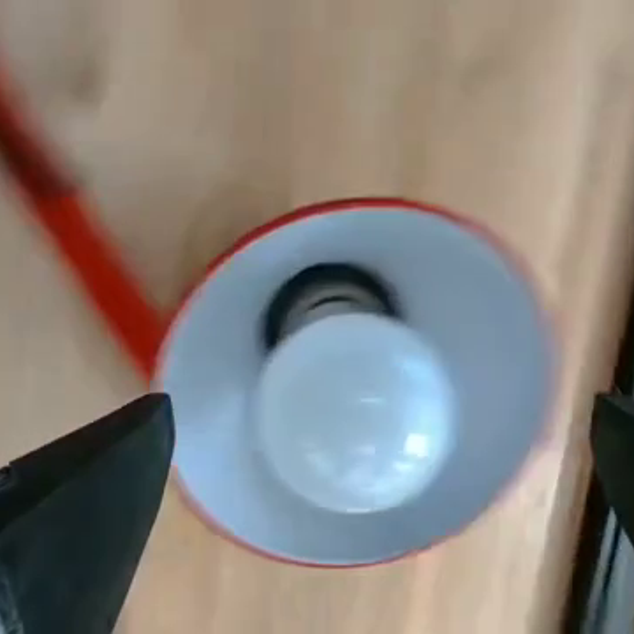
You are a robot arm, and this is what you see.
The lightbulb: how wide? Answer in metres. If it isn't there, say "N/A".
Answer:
About 0.058m across.
